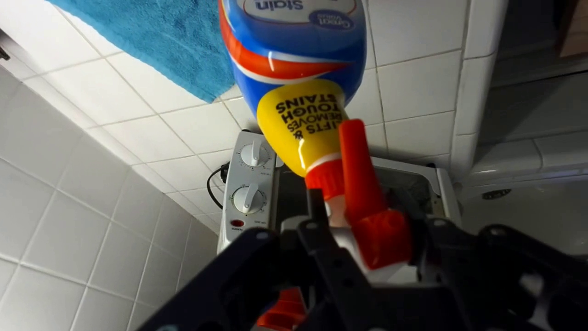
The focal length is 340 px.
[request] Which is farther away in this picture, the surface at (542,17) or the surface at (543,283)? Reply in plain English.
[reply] When the surface at (542,17) and the surface at (543,283) are compared by camera distance, the farther is the surface at (542,17).
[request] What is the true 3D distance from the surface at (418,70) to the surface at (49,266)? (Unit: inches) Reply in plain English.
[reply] A string stretched from the surface at (418,70) to the surface at (49,266) would measure 22.4 inches.
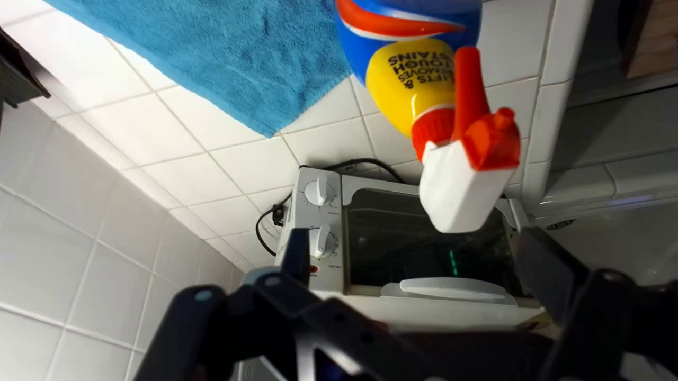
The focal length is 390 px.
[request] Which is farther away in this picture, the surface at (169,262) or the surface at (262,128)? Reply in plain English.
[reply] When the surface at (169,262) and the surface at (262,128) are compared by camera distance, the farther is the surface at (169,262).
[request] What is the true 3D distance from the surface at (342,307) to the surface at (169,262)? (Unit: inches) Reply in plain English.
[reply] A string stretched from the surface at (342,307) to the surface at (169,262) would measure 24.3 inches.
